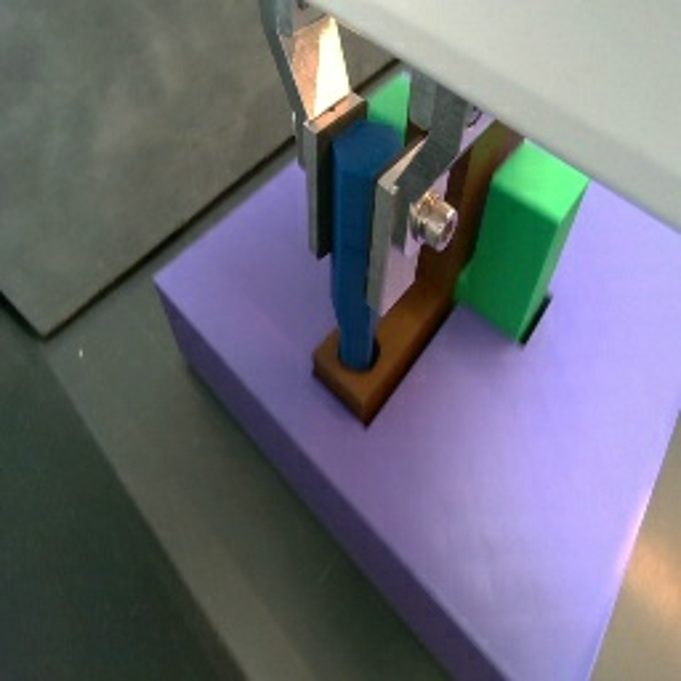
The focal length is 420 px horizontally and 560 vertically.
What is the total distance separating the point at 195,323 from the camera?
20.9 cm

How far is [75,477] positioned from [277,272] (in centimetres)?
12.1

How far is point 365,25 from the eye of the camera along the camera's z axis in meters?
0.079

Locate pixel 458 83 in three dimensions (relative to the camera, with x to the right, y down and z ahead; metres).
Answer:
(0.022, -0.034, 0.072)

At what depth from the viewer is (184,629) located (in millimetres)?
174

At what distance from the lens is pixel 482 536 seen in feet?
0.508

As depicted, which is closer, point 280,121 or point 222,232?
point 222,232

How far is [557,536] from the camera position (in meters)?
0.154

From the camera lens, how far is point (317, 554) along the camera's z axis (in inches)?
8.09

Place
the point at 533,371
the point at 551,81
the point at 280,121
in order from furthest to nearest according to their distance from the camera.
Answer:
the point at 280,121 > the point at 533,371 > the point at 551,81

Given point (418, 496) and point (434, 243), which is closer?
point (434, 243)

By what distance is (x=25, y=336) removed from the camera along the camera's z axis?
0.881ft

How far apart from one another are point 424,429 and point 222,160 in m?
0.249

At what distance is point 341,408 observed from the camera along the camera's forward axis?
18.3cm

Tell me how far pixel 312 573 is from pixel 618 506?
13.2 cm

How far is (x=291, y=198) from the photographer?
255mm

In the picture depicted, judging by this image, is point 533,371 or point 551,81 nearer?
point 551,81

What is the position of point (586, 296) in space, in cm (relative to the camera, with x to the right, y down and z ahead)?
(12.9, -1.8, 21.0)

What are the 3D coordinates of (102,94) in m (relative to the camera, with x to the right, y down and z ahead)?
(-0.163, -0.132, 0.292)

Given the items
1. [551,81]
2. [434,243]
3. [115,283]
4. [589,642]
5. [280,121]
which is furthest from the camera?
[280,121]

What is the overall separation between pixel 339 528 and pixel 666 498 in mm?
172

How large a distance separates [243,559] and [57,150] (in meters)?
0.238

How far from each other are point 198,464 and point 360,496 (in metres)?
0.109
